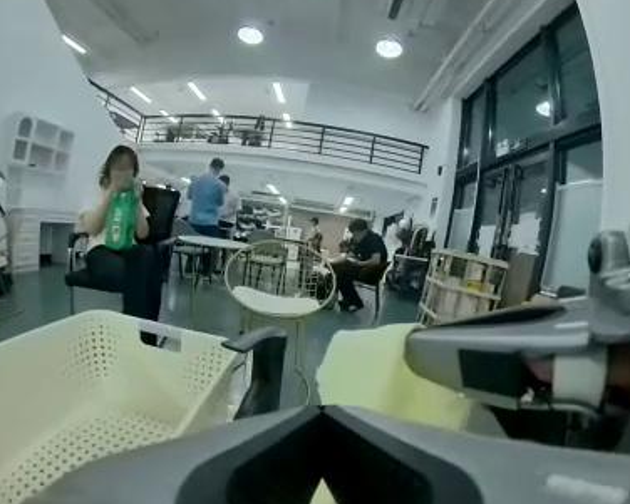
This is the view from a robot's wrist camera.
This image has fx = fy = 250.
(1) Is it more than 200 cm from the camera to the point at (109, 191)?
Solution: no
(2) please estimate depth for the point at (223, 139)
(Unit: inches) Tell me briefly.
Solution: From where the picture was taken, the point at (223, 139) is about 232.8 in away.
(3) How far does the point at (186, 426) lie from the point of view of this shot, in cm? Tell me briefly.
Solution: The camera is separated from the point at (186, 426) by 15.6 cm.
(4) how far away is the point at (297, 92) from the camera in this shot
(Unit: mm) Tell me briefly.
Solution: The camera is separated from the point at (297, 92) by 6038 mm.
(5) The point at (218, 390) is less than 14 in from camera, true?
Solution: yes
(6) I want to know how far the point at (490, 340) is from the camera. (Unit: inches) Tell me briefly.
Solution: Measured from the camera, the point at (490, 340) is 3.7 in away.
